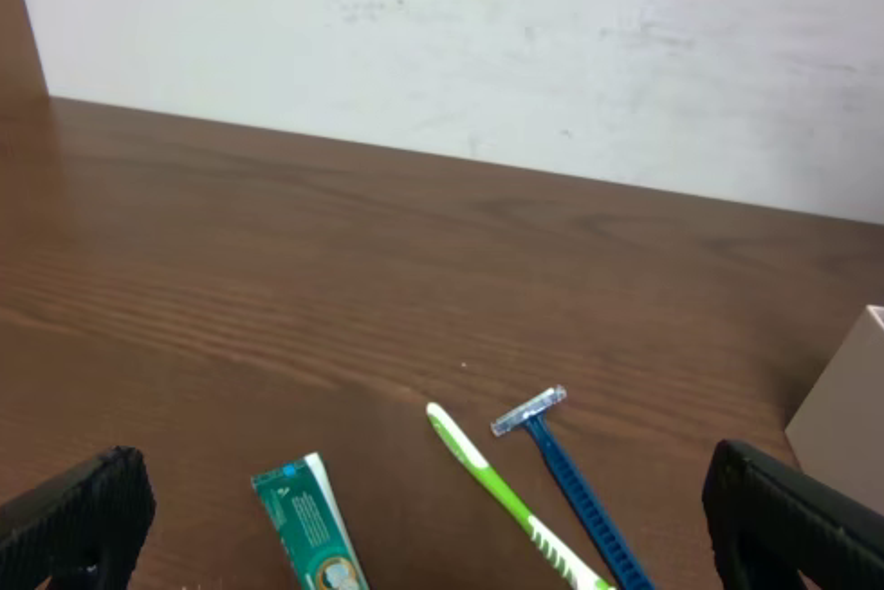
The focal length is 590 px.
How far away from the fingertips is the green toothbrush? Roughly is fine.
=> Distance is 7 inches.
In the left-right direction, how far is the green toothpaste tube from the fingers? Roughly is fine.
=> 2 inches to the left, more or less.
how far forward along the approach axis is the green toothpaste tube relative to the finger tips
Roughly is fine.
=> The green toothpaste tube: 5 inches.
Up or down, and how much, to bring the fingers in line with the green toothpaste tube in the wrist camera picture? Roughly is fine.
=> 5 inches down in the wrist view.
